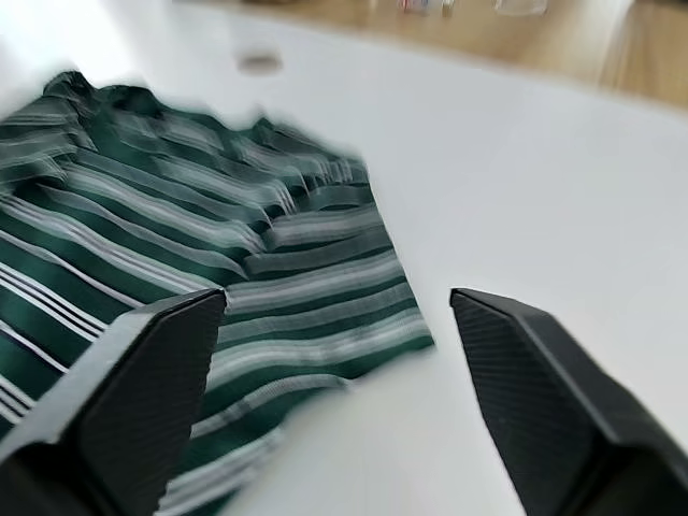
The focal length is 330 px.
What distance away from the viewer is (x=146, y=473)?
62mm

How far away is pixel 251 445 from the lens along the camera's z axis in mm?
118

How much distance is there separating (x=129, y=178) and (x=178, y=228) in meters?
0.060

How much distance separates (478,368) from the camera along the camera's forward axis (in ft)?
0.278

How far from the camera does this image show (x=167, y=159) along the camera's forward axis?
21.5 centimetres

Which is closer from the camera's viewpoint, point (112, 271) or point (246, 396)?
point (246, 396)

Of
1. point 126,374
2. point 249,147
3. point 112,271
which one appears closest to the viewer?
point 126,374

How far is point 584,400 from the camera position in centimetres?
5.1

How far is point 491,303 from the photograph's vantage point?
7.9 cm

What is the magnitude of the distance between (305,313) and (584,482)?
11.6 cm

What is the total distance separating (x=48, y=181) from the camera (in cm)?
20.2

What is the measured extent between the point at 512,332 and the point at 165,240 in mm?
172

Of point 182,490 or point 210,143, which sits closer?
point 182,490

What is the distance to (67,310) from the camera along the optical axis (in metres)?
0.149

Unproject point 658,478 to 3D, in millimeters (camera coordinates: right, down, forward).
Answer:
(40, 26, 40)

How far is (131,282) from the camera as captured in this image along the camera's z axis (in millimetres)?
160

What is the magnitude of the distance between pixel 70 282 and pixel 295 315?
11.1 cm

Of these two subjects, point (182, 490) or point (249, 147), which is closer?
point (182, 490)

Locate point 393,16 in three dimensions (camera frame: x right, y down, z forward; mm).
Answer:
(66, -325, 407)

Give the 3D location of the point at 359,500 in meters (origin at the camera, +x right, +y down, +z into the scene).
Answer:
(0.006, 0.075, 0.109)

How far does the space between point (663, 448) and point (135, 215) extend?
0.223 meters

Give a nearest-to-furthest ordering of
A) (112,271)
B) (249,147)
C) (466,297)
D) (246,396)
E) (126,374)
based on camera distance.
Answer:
(126,374)
(466,297)
(246,396)
(112,271)
(249,147)
